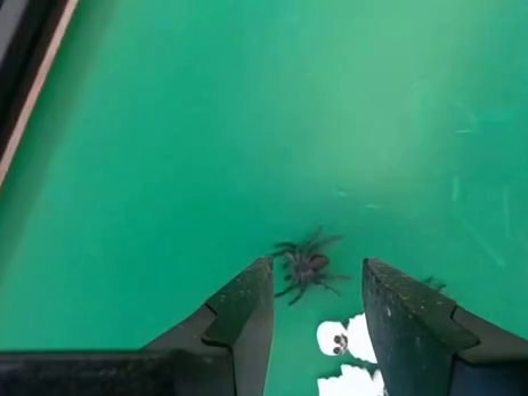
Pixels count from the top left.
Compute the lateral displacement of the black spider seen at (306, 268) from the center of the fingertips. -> Left: 0.002 metres
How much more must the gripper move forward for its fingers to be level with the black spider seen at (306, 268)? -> Roughly 0.038 metres
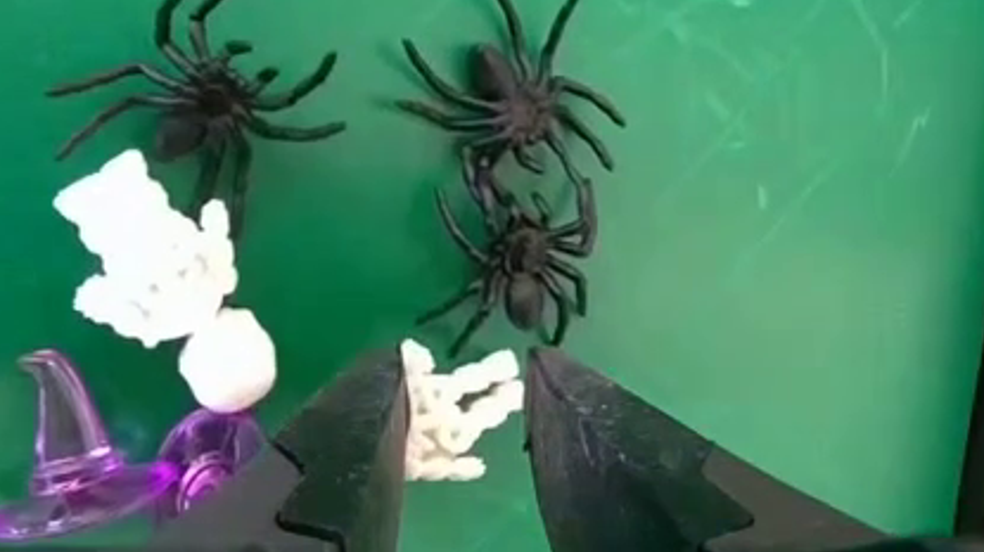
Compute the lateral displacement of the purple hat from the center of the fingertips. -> Left: 0.056 metres
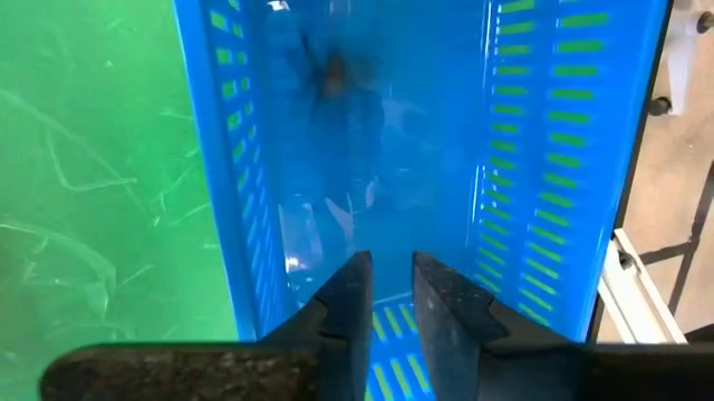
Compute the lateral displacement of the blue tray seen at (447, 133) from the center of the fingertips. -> Right: 0.025 metres
